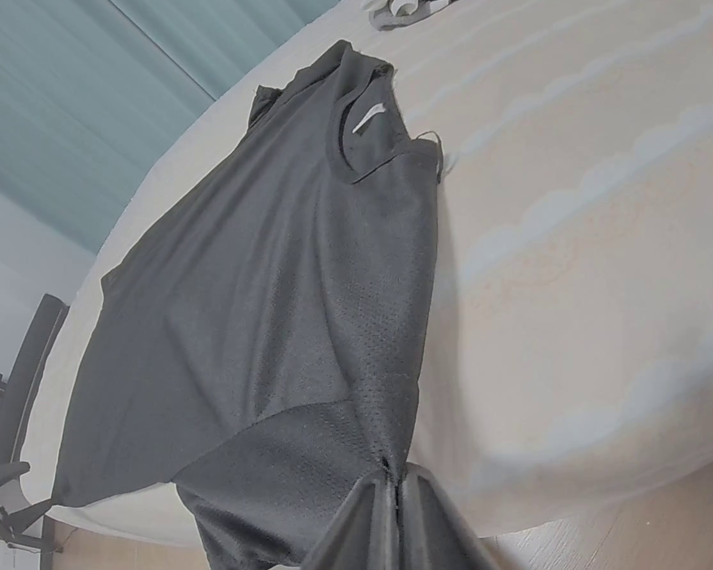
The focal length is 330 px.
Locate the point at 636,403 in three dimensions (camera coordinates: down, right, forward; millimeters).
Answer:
(37, 87, 78)

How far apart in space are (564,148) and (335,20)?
0.834m

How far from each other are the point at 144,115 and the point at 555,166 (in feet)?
6.819

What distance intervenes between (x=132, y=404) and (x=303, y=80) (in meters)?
0.413

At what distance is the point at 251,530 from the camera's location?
0.447 ft

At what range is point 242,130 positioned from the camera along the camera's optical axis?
51.1 centimetres

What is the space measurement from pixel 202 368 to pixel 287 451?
0.364 ft

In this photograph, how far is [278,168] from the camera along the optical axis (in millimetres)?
290

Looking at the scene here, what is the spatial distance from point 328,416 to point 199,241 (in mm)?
259

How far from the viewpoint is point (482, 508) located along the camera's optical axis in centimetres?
10.3

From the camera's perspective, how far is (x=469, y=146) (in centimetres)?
16.9

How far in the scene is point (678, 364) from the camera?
0.073m

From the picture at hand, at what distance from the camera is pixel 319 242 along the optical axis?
0.608 feet

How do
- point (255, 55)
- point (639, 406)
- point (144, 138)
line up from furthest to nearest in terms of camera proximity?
point (144, 138) > point (255, 55) > point (639, 406)

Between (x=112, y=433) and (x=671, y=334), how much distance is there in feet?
1.294

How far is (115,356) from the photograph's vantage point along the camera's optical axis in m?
0.335

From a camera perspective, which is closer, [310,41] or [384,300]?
[384,300]

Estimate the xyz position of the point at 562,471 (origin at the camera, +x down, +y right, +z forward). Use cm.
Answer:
(6.3, 6.9, 8.9)

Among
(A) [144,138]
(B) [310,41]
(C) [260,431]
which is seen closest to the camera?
(C) [260,431]

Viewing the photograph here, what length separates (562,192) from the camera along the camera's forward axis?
120 mm

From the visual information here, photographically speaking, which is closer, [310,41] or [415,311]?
[415,311]

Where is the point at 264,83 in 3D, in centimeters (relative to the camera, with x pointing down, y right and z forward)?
(-46.3, -21.8, 69.3)

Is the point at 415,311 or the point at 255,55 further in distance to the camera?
the point at 255,55
